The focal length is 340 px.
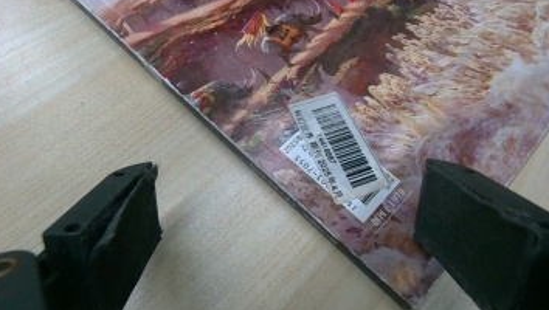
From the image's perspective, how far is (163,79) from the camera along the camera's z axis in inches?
4.94

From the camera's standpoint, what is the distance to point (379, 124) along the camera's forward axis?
0.392ft

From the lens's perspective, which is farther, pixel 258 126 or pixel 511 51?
pixel 511 51

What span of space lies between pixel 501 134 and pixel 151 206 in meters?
0.118

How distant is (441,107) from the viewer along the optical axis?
0.407ft

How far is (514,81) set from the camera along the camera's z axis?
0.132 metres

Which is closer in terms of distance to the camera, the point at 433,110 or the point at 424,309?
the point at 424,309

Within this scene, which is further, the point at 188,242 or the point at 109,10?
the point at 109,10

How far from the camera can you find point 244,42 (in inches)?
5.33

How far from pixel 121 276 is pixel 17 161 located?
0.253 feet

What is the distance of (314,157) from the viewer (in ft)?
0.367

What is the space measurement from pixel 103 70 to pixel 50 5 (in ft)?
0.173

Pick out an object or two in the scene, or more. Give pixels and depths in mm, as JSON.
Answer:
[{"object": "barcode sticker", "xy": [343, 151], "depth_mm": 113}]

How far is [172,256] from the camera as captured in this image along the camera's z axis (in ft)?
0.331

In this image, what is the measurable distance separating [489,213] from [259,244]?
0.202ft

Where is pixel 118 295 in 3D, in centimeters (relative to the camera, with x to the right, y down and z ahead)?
(-3.2, 2.9, 6.7)

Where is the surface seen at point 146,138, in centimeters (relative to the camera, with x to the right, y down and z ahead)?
(-4.7, -0.6, 12.0)

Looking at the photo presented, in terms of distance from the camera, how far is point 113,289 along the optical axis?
0.065 metres
